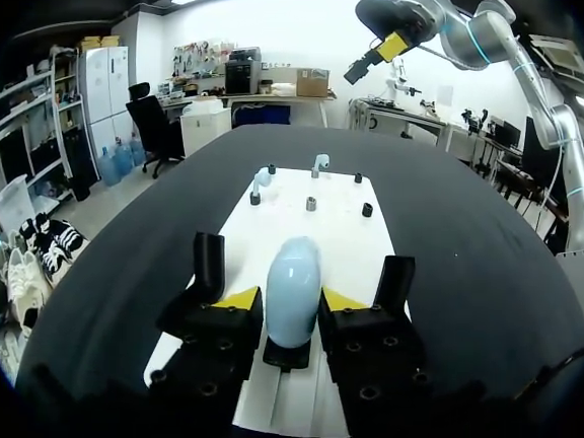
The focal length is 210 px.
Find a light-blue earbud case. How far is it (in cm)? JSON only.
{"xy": [291, 292], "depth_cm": 8.4}
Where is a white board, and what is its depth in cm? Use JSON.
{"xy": [340, 231], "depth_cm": 19.6}
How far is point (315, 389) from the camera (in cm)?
8.2
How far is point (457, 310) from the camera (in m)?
0.122
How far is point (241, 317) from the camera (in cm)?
7.7
